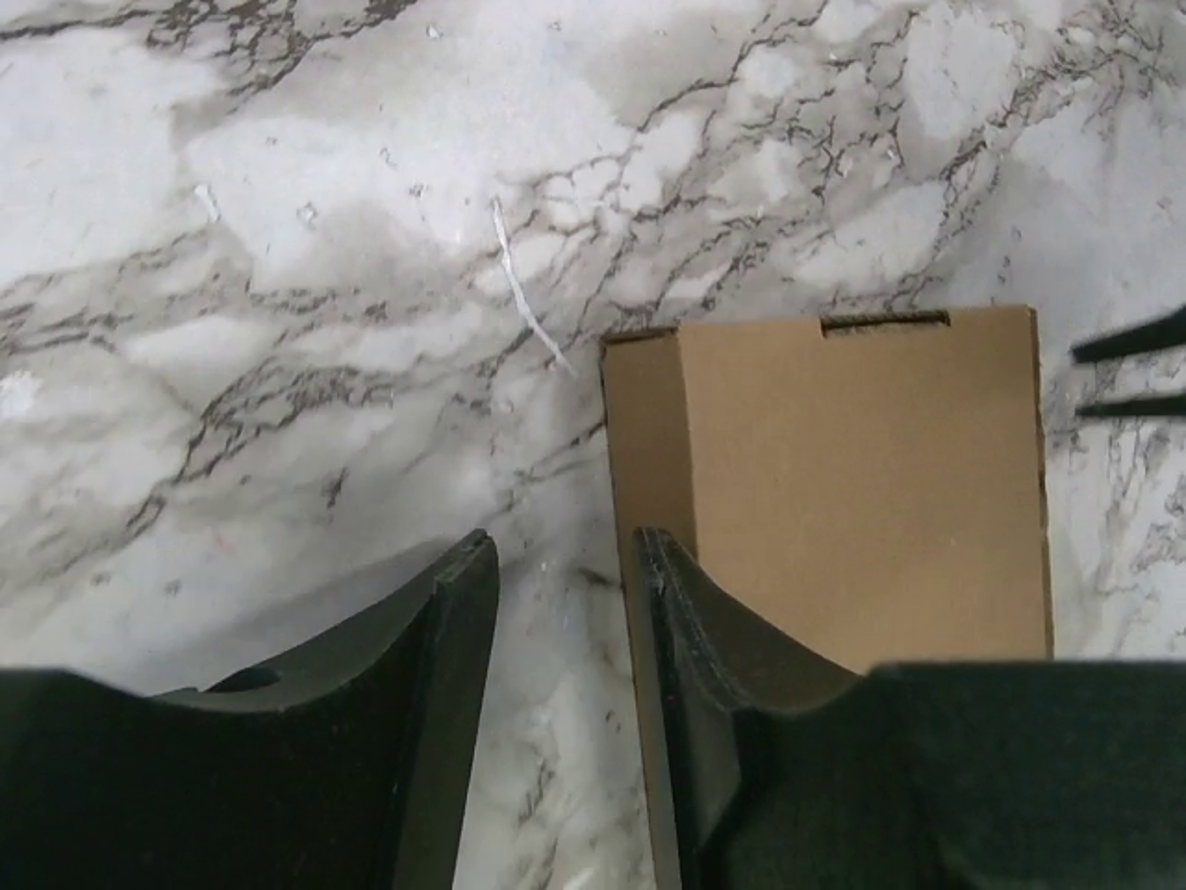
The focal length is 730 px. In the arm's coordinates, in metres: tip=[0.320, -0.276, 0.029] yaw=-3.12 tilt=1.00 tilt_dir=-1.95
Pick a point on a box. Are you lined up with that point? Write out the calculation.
Box: at (842, 464)
Where the gripper would land if lowered straight down: (527, 537)
Gap right in the image ≈ 0.062 m
Gap up in the image ≈ 0.016 m
Image right, in the arm's axes = (cos(yaw), sin(yaw)) = (cos(-3.12), sin(-3.12)) = (-1.000, -0.022)
Image up, in the arm's axes = (-sin(yaw), cos(yaw)) = (0.022, -1.000)
Move = gap right × image right + gap up × image up = 0.062 × (-1.000, -0.022) + 0.016 × (0.022, -1.000) = (-0.062, -0.017) m
Target = tip + move = (0.320, -0.276) + (-0.062, -0.017) = (0.258, -0.293) m
Length of the move = √((-0.062)² + (-0.017)²) = 0.064 m
Lined up (within 0.02 m)? 0.064 ≥ 0.02, so no
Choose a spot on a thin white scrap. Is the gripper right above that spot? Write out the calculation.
Thin white scrap: at (495, 204)
Where the gripper would land if lowered straight down: (527, 537)
Gap right in the image ≈ -0.008 m
Gap up in the image ≈ 0.073 m
Image right, in the arm's axes = (cos(yaw), sin(yaw)) = (cos(-3.12), sin(-3.12)) = (-1.000, -0.022)
Image up, in the arm's axes = (-sin(yaw), cos(yaw)) = (0.022, -1.000)
Move = gap right × image right + gap up × image up = -0.008 × (-1.000, -0.022) + 0.073 × (0.022, -1.000) = (0.010, -0.073) m
Target = tip + move = (0.320, -0.276) + (0.010, -0.073) = (0.330, -0.349) m
Length of the move = √(0.010² + (-0.073)²) = 0.074 m
Lined up (within 0.02 m)? 0.074 ≥ 0.02, so no
